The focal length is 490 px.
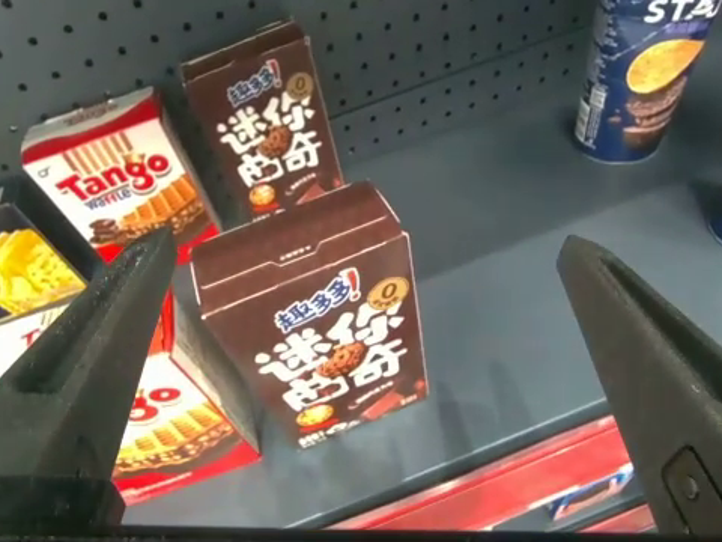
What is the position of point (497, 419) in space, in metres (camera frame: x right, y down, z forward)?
(0.084, 0.092, 0.311)

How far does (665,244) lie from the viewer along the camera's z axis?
37.9 cm

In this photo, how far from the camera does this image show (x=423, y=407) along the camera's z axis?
322mm

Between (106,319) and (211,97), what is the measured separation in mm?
301

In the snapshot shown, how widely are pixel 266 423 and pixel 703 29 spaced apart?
39.2 cm

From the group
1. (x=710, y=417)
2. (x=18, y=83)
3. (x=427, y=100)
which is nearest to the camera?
(x=710, y=417)

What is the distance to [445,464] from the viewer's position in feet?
0.975

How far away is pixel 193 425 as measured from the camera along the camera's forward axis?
25.5 cm

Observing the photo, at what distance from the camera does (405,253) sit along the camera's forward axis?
0.217 metres

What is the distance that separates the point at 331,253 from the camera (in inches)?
8.15

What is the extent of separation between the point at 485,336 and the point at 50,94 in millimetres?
361

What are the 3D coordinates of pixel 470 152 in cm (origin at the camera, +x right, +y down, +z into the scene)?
(10.2, -11.1, 47.7)

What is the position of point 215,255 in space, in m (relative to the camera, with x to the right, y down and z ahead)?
(-0.064, -0.007, 0.215)

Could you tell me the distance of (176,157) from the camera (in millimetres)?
363

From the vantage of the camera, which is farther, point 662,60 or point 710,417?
point 662,60

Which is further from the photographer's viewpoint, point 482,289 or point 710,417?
point 482,289

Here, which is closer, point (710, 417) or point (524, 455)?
point (710, 417)

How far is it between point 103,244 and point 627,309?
39.2cm

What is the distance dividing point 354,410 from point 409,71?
0.304 m

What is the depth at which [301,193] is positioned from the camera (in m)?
0.436

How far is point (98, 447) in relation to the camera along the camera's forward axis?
82 mm

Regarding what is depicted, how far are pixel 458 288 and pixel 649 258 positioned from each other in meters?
0.138

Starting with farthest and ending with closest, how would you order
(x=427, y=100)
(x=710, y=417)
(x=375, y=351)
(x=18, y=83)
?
(x=427, y=100), (x=18, y=83), (x=375, y=351), (x=710, y=417)
